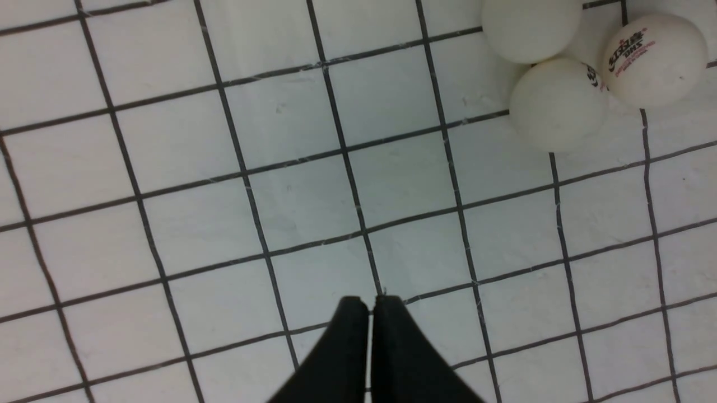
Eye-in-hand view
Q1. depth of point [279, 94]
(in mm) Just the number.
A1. 223

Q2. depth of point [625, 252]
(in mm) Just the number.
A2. 253

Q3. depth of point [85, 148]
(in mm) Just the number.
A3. 217

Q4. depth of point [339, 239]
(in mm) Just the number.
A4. 235

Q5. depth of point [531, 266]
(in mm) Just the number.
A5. 248

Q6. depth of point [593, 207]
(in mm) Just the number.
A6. 247

